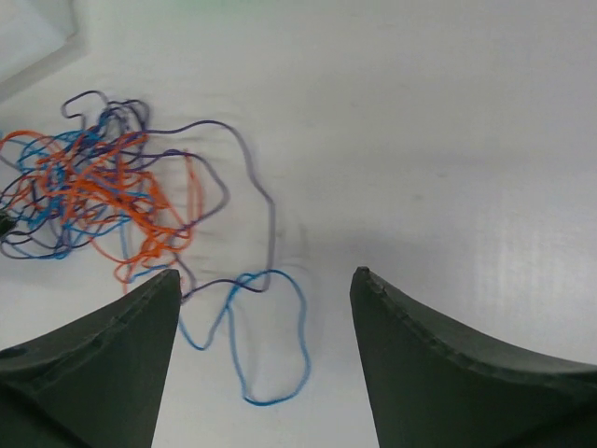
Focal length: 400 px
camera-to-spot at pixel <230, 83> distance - 27 centimetres
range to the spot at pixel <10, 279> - 32 centimetres
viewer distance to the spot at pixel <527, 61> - 22 centimetres
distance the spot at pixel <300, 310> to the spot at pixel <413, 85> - 15 centimetres
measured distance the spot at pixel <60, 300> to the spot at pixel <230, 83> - 22 centimetres
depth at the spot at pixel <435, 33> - 23 centimetres
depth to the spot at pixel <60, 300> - 31 centimetres
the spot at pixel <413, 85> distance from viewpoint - 23 centimetres
